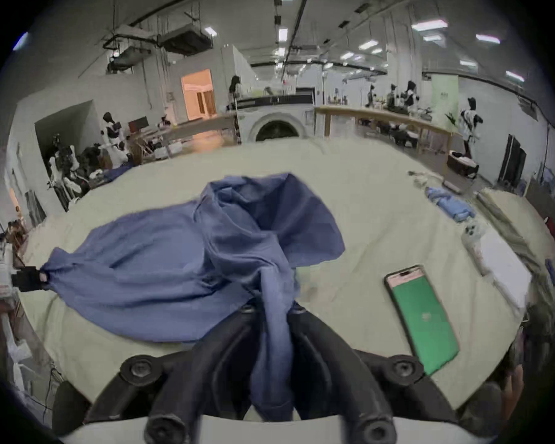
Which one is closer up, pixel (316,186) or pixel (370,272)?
pixel (370,272)
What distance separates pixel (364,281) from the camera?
22.5 cm
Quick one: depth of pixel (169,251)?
22.1 cm
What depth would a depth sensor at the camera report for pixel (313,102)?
111.4 cm
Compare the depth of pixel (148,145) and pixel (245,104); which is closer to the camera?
pixel (245,104)
